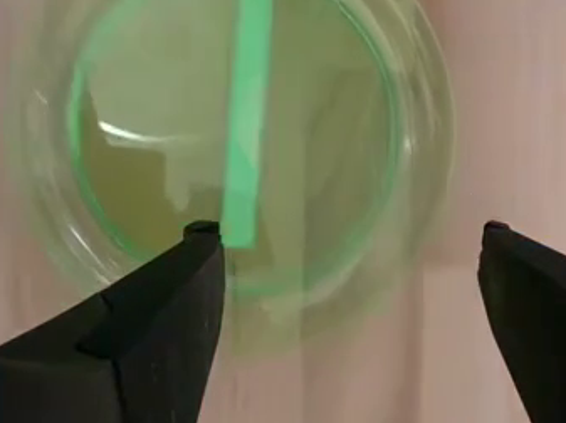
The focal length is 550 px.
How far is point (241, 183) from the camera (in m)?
0.199
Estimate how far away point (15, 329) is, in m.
0.172
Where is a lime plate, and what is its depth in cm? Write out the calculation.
Position in the image: (232, 113)
Edges: (31, 51), (447, 177)
Apparent size = √((447 - 31)² + (177 - 51)²) = 435 px
Real size ≈ 16.3 cm
Distance = focal length × real size / apparent size = 550 × 16.3 / 435 = 20.6 cm
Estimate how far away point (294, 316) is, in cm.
20.3
